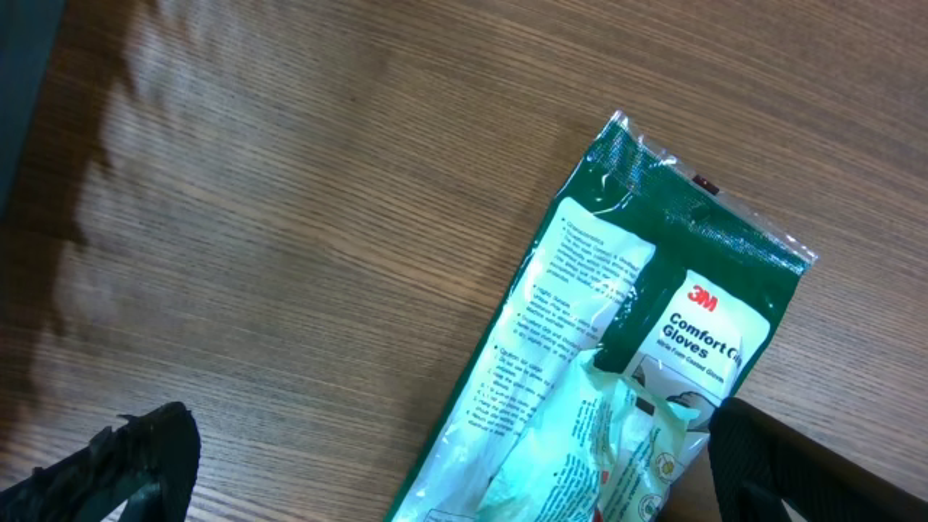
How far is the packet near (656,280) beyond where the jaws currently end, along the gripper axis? 13.1 centimeters
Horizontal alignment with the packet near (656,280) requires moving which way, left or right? right
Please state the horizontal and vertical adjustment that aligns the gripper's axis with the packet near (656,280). right: 9.4 centimeters, down: 3.6 centimeters
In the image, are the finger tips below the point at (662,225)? yes
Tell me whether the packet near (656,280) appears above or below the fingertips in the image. above
